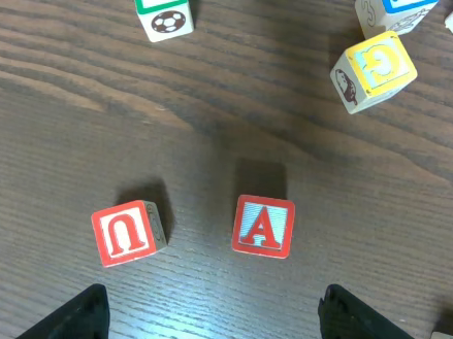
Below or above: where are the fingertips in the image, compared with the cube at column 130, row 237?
below

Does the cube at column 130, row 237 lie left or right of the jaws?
left

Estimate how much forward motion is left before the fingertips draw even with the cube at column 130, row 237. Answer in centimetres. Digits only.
7.8

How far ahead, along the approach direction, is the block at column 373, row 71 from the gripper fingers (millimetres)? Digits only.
117

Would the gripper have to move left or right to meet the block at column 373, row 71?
right

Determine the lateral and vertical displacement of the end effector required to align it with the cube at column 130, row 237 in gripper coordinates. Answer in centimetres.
left by 4.3 / down by 3.1

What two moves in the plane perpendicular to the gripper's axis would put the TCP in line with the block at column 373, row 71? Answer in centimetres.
right by 8.7 / up by 4.9

